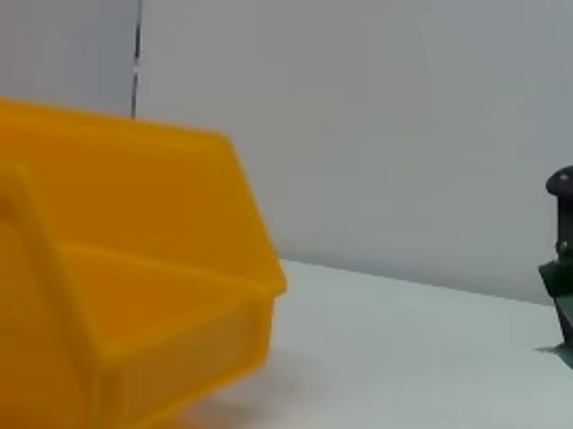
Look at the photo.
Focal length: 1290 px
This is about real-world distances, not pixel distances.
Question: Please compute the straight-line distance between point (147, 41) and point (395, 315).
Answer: It's about 27.3 centimetres.

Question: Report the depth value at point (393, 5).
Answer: 83.4 centimetres, roughly.

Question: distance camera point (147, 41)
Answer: About 89.3 centimetres.

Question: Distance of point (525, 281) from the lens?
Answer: I'd say 83.4 centimetres.

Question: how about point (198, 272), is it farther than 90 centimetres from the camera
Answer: No

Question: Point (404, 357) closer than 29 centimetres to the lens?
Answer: No

